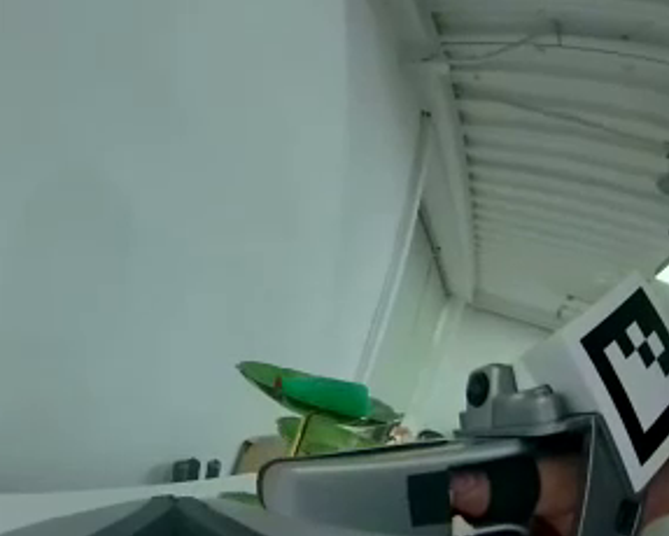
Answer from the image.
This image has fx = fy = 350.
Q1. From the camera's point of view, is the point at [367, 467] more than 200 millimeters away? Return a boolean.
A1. false

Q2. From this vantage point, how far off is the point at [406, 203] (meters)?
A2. 1.991 meters

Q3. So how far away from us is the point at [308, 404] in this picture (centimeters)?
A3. 33.0 centimeters

